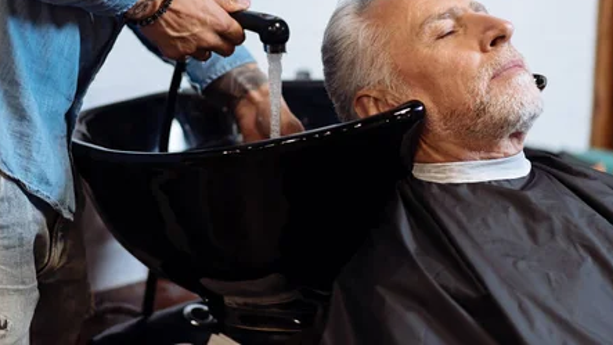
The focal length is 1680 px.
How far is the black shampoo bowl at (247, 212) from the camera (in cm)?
178.9
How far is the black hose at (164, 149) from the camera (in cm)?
198.3
